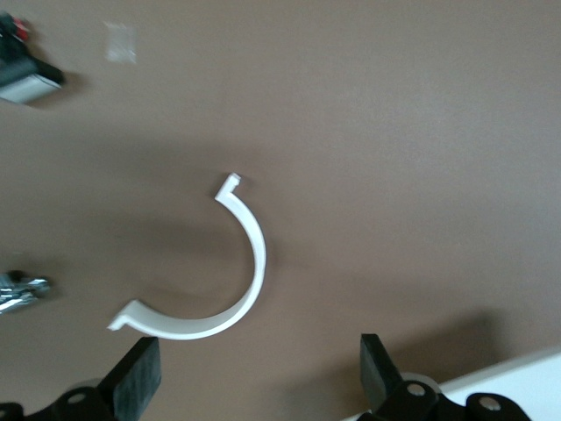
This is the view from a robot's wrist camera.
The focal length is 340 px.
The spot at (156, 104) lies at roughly 30 cm from the camera.
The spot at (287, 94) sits 30 cm from the camera.
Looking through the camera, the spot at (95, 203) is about 32 cm away.
